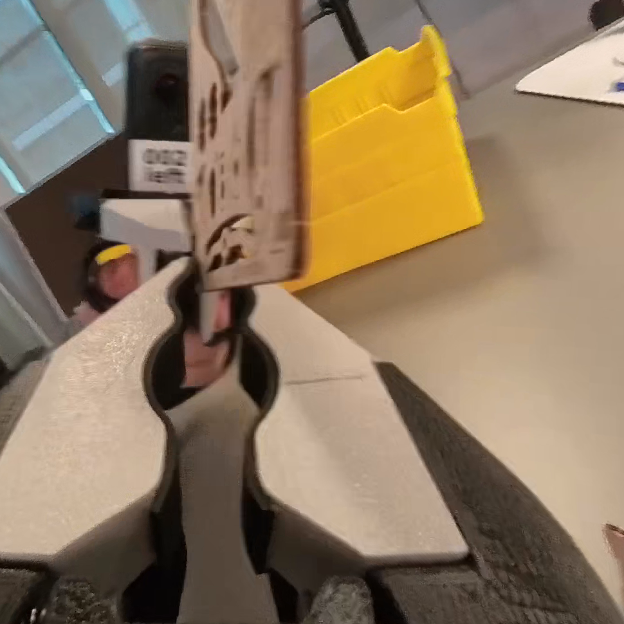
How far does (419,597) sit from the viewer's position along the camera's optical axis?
0.063 meters

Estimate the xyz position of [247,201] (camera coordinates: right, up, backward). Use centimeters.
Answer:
(-1.2, 1.9, -8.7)

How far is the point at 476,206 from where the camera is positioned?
359 mm

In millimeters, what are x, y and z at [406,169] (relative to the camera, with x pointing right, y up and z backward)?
(53, 89, -342)

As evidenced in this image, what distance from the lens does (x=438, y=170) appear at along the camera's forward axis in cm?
34.2

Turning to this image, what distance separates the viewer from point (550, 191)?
36.3cm

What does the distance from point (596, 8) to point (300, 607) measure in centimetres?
162.9

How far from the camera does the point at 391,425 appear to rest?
0.086 meters

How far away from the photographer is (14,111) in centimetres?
269.5

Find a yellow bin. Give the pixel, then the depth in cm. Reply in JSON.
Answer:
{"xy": [385, 174], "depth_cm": 34.4}

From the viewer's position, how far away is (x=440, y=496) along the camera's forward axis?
76 millimetres

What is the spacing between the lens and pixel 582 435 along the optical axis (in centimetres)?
21.1
